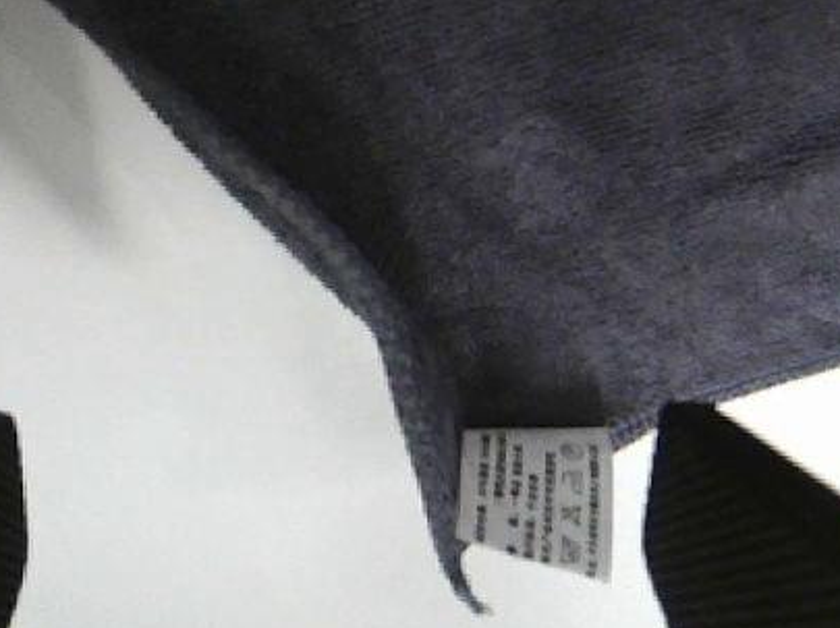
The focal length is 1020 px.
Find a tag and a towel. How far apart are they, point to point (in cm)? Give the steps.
Tag: pixel (536, 502), depth ≈ 17.4 cm
Towel: pixel (608, 71), depth ≈ 15.3 cm
Gap in the image plane ≈ 7.1 cm
Depth gap = 17.4 − 15.3 = 2.1 cm
Total distance = √(gap in the image plane² + depth gap²) = √(7.1² + 2.1²) = 7.4 cm
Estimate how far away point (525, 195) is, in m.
0.163
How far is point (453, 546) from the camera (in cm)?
18.2
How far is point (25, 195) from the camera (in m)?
0.164
